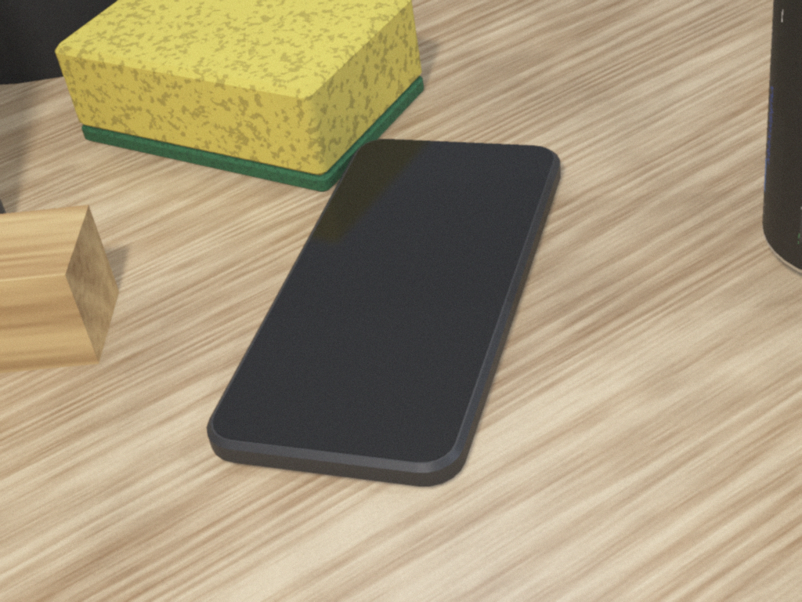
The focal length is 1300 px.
**Question:** What depth does the camera see the phone at pixel column 392, row 315 at (millimetres)? Leave out the unit.
**Answer:** 359

**Question:** Depth reading at the spot at column 411, row 193 (millimetres)? Leave out the unit.
**Answer:** 403

**Question:** Along the viewing direction, how far away is the sponge at pixel column 245, row 81 (millimetres)? Leave out the unit.
**Answer:** 411

**Question:** Depth check: is the spot at column 256, row 97 in front of the spot at column 415, row 513 from the camera's point of view?
**Answer:** No

**Question:** For the log: distance between the sponge at pixel column 245, row 81 and the spot at column 717, row 78 (millimetres)? Leave out the unit.
**Answer:** 161

**Question:** Length of the straight line joining the phone at pixel column 392, row 315 and the spot at column 415, row 513 (millimetres)? Leave out the unit.
**Answer:** 66

**Question:** Camera distance of the spot at column 717, row 78 (millimetres)? Leave out the unit.
**Answer:** 446

**Question:** checking depth order, the spot at column 432, row 115 or the spot at column 399, row 520 nearer the camera?
**Answer:** spot at column 399, row 520

